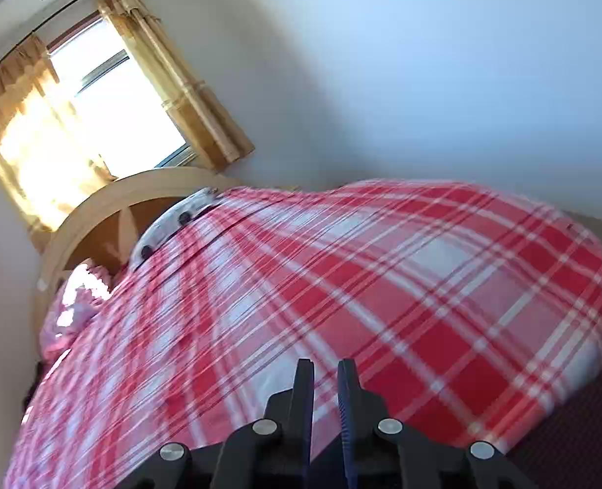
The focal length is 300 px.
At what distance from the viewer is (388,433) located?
0.221ft

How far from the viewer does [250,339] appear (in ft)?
0.853

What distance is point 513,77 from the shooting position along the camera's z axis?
2.344ft

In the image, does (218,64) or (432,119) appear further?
(218,64)

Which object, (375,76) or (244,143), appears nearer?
(375,76)

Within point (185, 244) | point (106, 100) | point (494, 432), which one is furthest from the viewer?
point (106, 100)

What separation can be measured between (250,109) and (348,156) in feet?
2.279

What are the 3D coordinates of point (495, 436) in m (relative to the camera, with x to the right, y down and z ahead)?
(0.101, 0.097, 0.110)

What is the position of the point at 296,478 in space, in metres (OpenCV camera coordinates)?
(-0.002, 0.057, 0.059)

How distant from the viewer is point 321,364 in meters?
0.192

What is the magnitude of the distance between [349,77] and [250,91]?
2.371 ft

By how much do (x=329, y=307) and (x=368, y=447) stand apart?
0.555ft

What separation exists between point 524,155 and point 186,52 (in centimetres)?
191.5

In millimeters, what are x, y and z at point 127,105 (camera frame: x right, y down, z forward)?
(-1103, -919, 1557)

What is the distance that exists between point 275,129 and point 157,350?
1710mm

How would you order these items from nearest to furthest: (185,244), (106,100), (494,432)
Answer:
(494,432), (185,244), (106,100)

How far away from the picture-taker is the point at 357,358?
0.183 m

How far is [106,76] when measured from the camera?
144.5 centimetres

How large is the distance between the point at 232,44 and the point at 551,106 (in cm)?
182.8

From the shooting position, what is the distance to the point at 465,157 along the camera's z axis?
3.668 feet

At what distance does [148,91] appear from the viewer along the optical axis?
160.7 centimetres

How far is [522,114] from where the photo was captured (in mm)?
773

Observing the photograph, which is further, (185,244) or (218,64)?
(218,64)
